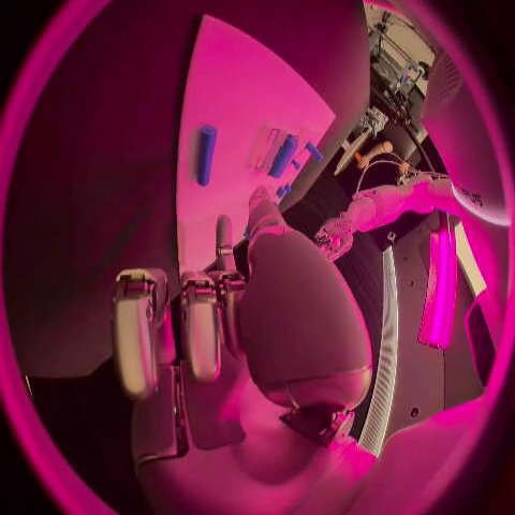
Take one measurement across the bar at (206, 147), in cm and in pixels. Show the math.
Real size ≈ 4.9 cm
Edge pixels: (205, 186), (208, 126)
Size in the image = sqrt((208 - 205)^2 + (186 - 126)^2) = 60 px
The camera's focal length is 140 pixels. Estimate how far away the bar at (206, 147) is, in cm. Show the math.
Distance from the camera = focal length * real size / size in the image = 140 * 4.9 / 60 = 11.4 cm
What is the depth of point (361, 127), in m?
1.06
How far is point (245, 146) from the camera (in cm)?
16.6
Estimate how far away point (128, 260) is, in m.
0.14
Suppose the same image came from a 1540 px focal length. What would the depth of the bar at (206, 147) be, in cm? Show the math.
Distance from the camera = focal length * real size / size in the image = 1540 * 4.9 / 60 = 125.8 cm
